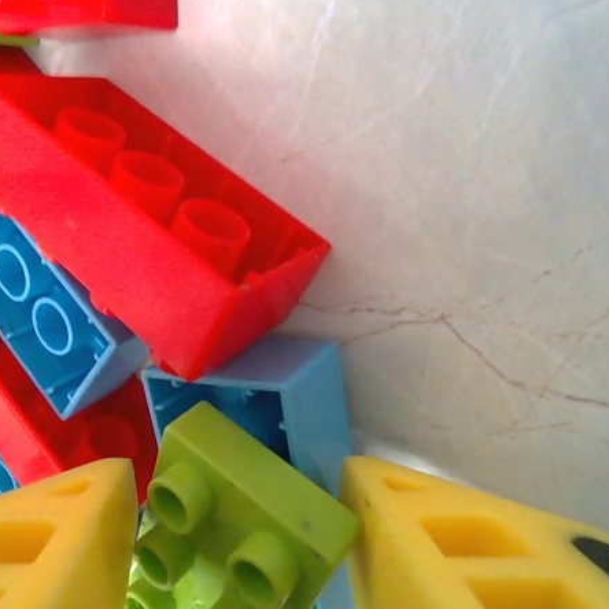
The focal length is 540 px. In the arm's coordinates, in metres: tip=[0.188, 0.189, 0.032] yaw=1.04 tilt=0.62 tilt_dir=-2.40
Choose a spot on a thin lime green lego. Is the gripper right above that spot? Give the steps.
Thin lime green lego: at (247, 534)
Spot straight below the gripper: (235, 485)
Offset right in the picture ~ 0.008 m
Offset up in the picture ~ 0.000 m
Picture right, in the arm's axes = (cos(yaw), sin(yaw)) = (cos(1.04), sin(1.04)) = (0.506, 0.862)
Picture up, in the arm's axes = (-sin(yaw), cos(yaw)) = (-0.862, 0.506)
Move = offset right * picture right + offset up * picture up = 0.008 * (0.506, 0.862) + 0.000 * (-0.862, 0.506) = (0.004, 0.007) m
New position = tip + move = (0.188, 0.189) + (0.004, 0.007) = (0.192, 0.196) m
Length of the move = sqrt(0.004**2 + 0.007**2) = 0.008 m
Lined up (within 0.02 m)? 0.008 < 0.02, so yes
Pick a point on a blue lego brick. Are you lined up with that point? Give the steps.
Blue lego brick: at (78, 354)
Spot straight below the gripper: (235, 485)
Offset right in the picture ~ -0.045 m
Offset up in the picture ~ 0.012 m
Picture right, in the arm's axes = (cos(yaw), sin(yaw)) = (cos(1.04), sin(1.04)) = (0.506, 0.862)
Picture up, in the arm's axes = (-sin(yaw), cos(yaw)) = (-0.862, 0.506)
Move = offset right * picture right + offset up * picture up = -0.045 * (0.506, 0.862) + 0.012 * (-0.862, 0.506) = (-0.033, -0.033) m
New position = tip + move = (0.188, 0.189) + (-0.033, -0.033) = (0.155, 0.156) m
Length of the move = sqrt((-0.033)**2 + (-0.033)**2) = 0.047 m
Lined up (within 0.02 m)? 0.047 >= 0.02, so no
